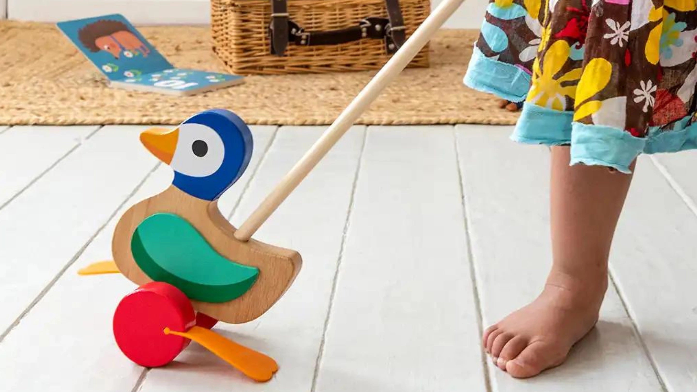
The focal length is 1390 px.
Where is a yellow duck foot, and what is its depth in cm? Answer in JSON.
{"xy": [233, 353], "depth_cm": 132.1}
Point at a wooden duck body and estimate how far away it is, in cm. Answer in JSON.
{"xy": [222, 243], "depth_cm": 132.7}
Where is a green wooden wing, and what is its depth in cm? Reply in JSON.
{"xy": [188, 260], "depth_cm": 133.4}
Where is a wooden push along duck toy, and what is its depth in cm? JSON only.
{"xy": [196, 252], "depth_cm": 133.2}
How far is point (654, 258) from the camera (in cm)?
159.1
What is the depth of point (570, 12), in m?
1.288
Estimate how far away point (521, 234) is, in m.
1.666
